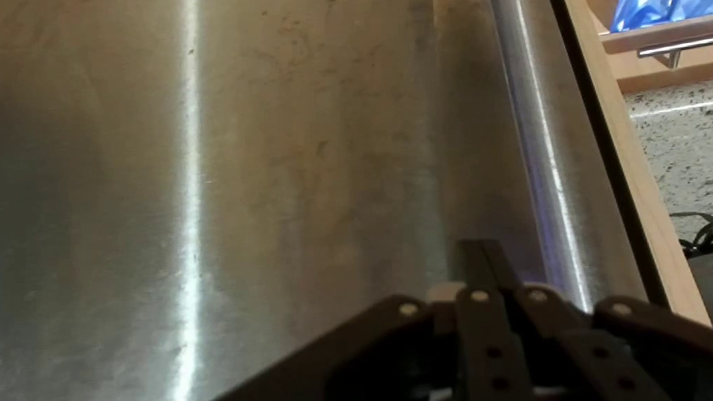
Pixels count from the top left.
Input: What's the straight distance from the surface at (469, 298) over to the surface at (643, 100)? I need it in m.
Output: Measured point to point, the surface at (469, 298) and the surface at (643, 100) are 0.45 meters apart.
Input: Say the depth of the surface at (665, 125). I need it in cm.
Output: The range from the camera to the surface at (665, 125) is 49 centimeters.
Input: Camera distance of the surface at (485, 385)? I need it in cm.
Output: The surface at (485, 385) is at a depth of 9 centimeters.
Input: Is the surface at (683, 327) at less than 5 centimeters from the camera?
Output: Nope.
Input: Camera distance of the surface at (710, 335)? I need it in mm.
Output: From where the picture was taken, the surface at (710, 335) is about 105 millimeters away.
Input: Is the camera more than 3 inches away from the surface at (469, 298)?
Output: Yep.
